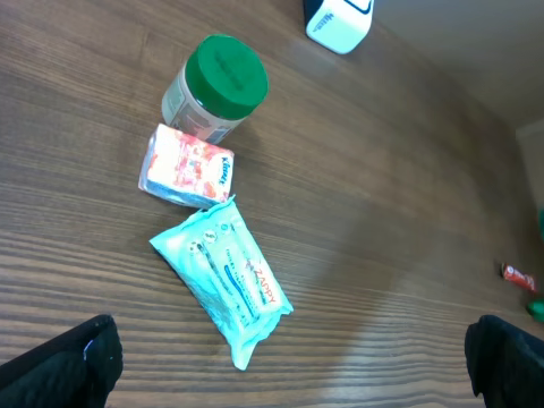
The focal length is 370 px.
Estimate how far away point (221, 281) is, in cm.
29.1
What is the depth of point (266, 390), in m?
0.317
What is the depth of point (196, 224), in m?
0.298
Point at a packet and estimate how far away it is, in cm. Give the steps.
Position in the image: (186, 175)
Edge pixels: (145, 156), (230, 184)
Span in the image = sqrt((230 - 145)^2 + (184 - 156)^2) = 89 px
True span: about 7.3 cm
Depth = focal length * true span / span in the image = 370 * 7.3 / 89 = 30.3 cm
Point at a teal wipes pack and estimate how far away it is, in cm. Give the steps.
Position in the image: (209, 248)
Edge pixels: (189, 217), (269, 333)
Span in the image = sqrt((269 - 189)^2 + (333 - 217)^2) = 141 px
True span: about 11.7 cm
Depth = focal length * true span / span in the image = 370 * 11.7 / 141 = 30.7 cm
